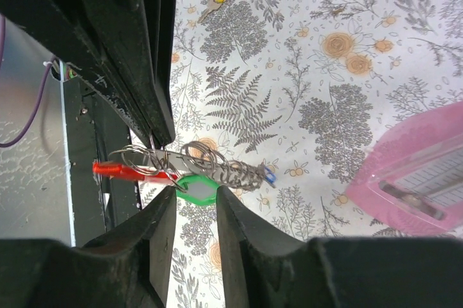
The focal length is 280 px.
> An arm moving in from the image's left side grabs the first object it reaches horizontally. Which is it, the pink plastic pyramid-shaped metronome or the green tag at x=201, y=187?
the green tag
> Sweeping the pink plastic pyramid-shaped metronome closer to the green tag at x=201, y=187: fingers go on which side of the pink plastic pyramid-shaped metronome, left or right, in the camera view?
right
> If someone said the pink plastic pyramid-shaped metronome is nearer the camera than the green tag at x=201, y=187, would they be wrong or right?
wrong
